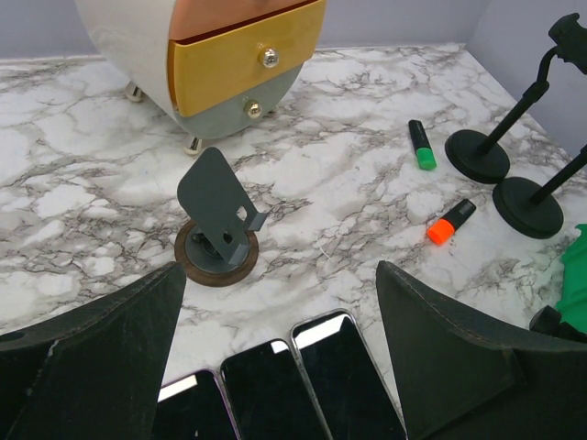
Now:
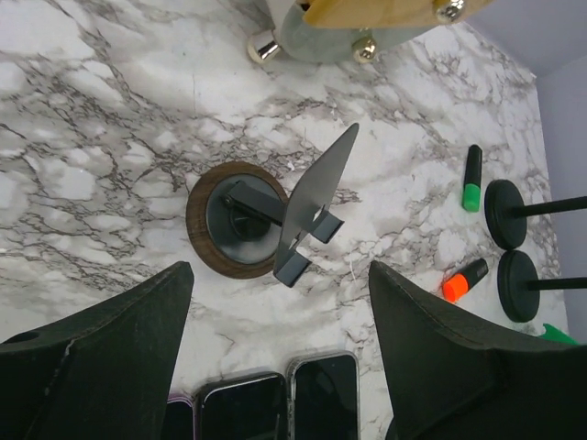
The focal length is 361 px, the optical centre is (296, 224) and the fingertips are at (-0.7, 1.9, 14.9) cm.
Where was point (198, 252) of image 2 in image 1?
[190, 277]
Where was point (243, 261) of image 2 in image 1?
[223, 272]
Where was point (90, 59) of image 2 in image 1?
[94, 199]
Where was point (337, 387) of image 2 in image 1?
[339, 338]
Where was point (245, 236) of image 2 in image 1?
[219, 256]
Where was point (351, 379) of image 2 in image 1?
[354, 332]
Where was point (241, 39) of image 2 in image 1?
[180, 147]
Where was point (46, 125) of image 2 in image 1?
[80, 242]
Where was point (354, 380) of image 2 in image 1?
[356, 333]
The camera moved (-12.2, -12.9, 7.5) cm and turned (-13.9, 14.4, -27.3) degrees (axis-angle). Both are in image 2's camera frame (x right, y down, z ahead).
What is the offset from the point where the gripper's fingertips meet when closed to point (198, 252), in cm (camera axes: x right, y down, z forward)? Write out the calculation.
Same point in image 1: (190, 277)
Lens distortion: small
Without the rotation = (190, 277) rotated by (13.9, -14.4, 27.3) degrees = (89, 108)
Disparity in y = 108 - 252 = -144 px
Pixels from centre = 108 - 224 = -116 px
Depth = (focal length * move down - pixels from centre * move ahead) / disparity = (361 * (-12.9) - (-116) * 7.5) / (-144) = (-4656.9 - (-870)) / (-144) = -3786.9 / (-144) = 26.3 cm
Right of the camera = (x - centre x) * depth / focal length = (198 - 296) * 26.3 / 361 = -7.1 cm
Down from the camera = (y - centre y) * depth / focal length = (252 - 224) * 26.3 / 361 = 2.0 cm
Offset = (right, down, depth) - fingertips = (-7.1, 2.0, 26.3) - (-0.7, 1.9, 14.9) = (-6.4, 0.1, 11.4) cm
Between the fingers? no
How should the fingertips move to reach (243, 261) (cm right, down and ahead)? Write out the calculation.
Same point in image 1: (223, 272)
Lens distortion: small
Without the rotation = (223, 272) rotated by (13.9, -14.4, 27.3) degrees = (129, 121)
Disparity in y = 121 - 261 = -140 px
Pixels from centre = 121 - 224 = -103 px
Depth = (focal length * move down - pixels from centre * move ahead) / disparity = (361 * (-12.9) - (-103) * 7.5) / (-140) = (-4656.9 - (-772.5)) / (-140) = -3884.4 / (-140) = 27.7 cm
Right of the camera = (x - centre x) * depth / focal length = (243 - 296) * 27.7 / 361 = -4.1 cm
Down from the camera = (y - centre y) * depth / focal length = (261 - 224) * 27.7 / 361 = 2.8 cm
Offset = (right, down, depth) - fingertips = (-4.1, 2.8, 27.7) - (-0.7, 1.9, 14.9) = (-3.4, 0.9, 12.8) cm
Between the fingers? no
